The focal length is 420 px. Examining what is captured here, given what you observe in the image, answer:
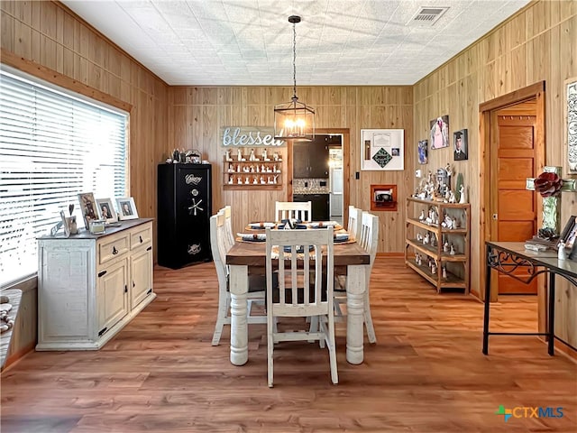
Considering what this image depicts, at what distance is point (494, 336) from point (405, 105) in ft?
14.5

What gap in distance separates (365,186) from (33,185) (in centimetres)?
491

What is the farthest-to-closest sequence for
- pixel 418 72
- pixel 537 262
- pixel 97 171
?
1. pixel 418 72
2. pixel 97 171
3. pixel 537 262

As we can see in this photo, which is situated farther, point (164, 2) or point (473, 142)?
point (473, 142)

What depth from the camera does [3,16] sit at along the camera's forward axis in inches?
113

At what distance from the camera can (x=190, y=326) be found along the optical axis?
12.3 ft

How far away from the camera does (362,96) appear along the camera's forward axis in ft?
22.6

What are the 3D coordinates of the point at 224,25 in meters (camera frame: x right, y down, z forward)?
(-0.62, -1.85, 4.11)

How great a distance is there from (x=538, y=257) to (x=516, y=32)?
7.35 ft

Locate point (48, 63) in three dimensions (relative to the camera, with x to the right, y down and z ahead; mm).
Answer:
(-1952, -1241, 3445)

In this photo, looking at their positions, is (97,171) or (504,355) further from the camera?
(97,171)

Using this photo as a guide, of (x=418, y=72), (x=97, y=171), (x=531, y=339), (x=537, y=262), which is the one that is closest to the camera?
(x=537, y=262)

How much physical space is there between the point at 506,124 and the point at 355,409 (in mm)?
3798

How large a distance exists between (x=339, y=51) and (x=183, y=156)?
2.87 m

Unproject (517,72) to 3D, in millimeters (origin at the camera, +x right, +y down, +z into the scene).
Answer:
(2047, -1288, 3799)

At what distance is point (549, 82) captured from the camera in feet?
10.9

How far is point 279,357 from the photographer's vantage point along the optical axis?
3.06m

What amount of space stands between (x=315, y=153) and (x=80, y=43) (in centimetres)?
550

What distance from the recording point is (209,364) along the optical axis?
295cm

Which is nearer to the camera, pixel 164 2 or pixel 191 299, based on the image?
pixel 164 2

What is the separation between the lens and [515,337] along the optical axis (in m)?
3.46

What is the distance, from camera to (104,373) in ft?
9.26

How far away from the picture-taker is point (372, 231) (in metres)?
3.28
